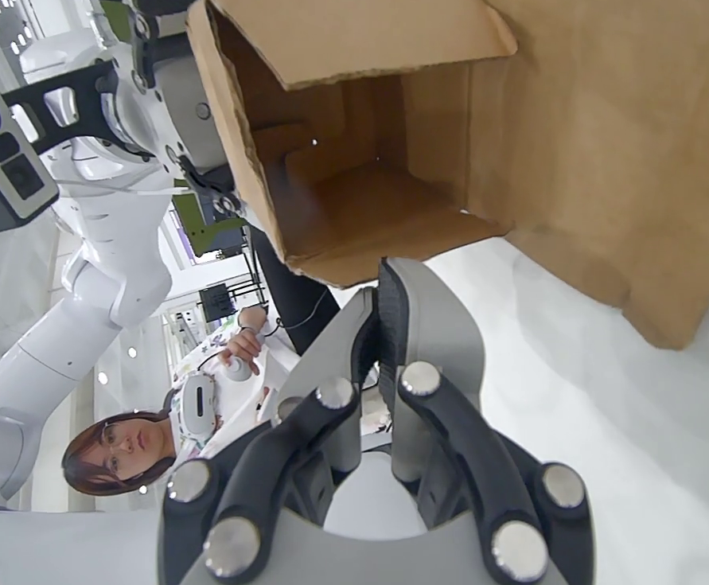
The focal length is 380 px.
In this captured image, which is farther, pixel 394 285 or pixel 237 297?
pixel 237 297

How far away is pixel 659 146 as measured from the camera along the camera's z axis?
0.07 meters

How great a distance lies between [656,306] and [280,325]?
88.1cm

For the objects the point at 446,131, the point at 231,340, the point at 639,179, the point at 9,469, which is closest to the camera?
the point at 639,179

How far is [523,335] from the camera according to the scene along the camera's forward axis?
0.15 m

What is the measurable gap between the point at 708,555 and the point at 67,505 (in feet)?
16.18

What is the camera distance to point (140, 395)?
517.8 centimetres

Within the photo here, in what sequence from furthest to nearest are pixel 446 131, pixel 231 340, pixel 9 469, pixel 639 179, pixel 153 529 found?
pixel 231 340 → pixel 9 469 → pixel 153 529 → pixel 446 131 → pixel 639 179

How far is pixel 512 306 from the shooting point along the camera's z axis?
149 millimetres

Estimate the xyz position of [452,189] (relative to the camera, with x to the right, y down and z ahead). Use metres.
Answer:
(0.040, -0.043, 0.150)

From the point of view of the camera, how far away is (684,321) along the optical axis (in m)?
0.08

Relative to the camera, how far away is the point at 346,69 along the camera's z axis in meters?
0.09

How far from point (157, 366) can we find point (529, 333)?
20.001 feet

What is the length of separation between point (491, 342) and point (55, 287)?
22.366 feet

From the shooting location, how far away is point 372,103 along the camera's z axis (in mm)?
172

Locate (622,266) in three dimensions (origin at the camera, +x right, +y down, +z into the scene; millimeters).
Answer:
(71, -7, 92)

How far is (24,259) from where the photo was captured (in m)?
5.36

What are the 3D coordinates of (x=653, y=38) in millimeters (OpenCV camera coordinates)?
(61, -52, 66)

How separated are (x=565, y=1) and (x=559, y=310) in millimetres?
90

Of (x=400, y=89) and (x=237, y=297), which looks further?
(x=237, y=297)

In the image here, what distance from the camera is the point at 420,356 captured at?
0.300ft

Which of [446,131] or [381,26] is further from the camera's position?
[446,131]

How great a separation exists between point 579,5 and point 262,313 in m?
0.95
